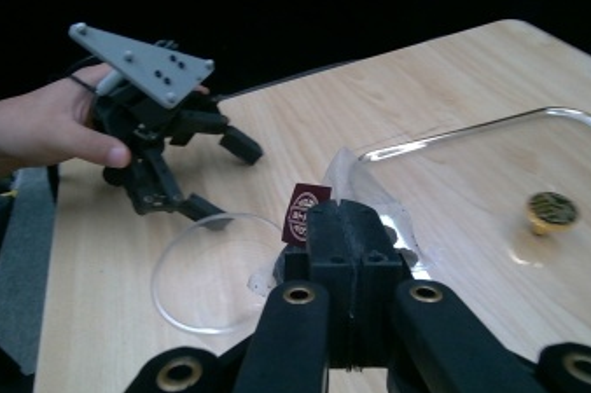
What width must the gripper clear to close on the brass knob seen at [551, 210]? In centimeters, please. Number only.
3
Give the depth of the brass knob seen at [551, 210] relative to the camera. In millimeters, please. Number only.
265
